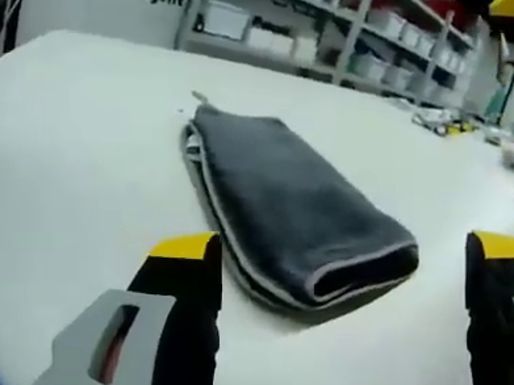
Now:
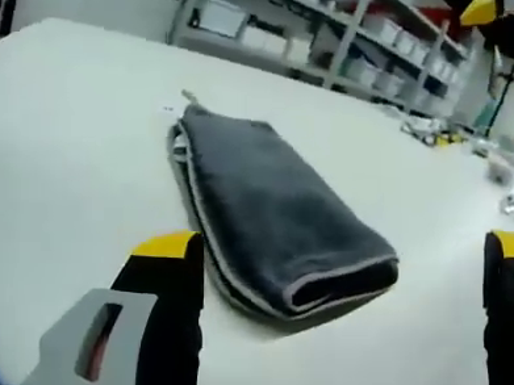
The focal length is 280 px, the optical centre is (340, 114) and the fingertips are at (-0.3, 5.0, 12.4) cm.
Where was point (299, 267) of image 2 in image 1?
[320, 256]
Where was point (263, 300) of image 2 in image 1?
[284, 291]
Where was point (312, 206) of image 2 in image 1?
[330, 197]
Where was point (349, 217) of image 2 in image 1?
[367, 206]
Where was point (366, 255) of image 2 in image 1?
[386, 242]
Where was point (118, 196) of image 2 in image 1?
[133, 196]
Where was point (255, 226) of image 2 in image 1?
[274, 219]
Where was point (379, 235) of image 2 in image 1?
[398, 223]
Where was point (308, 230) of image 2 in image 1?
[327, 220]
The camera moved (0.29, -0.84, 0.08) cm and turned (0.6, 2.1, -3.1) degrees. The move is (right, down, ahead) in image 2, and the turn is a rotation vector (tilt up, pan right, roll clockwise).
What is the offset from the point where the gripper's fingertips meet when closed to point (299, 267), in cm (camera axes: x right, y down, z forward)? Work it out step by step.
In image 1: (320, 256)
Lens distortion: too large to triangulate
Estimated depth ≈ 19.2 cm
Right of the camera ≈ -3.1 cm
Down from the camera ≈ 11.8 cm
Offset = (right, down, depth) − fingertips = (-3.1, 11.8, 19.2) − (-0.3, 5.0, 12.4) = (-2.8, 6.8, 6.8) cm
Between the fingers? no
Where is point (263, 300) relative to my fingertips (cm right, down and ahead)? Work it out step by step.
In image 1: (284, 291)
Lens distortion: too large to triangulate
Estimated depth ≈ 16.1 cm
Right of the camera ≈ -5.5 cm
Down from the camera ≈ 13.2 cm
Offset = (right, down, depth) − fingertips = (-5.5, 13.2, 16.1) − (-0.3, 5.0, 12.4) = (-5.2, 8.2, 3.7) cm
Between the fingers? no
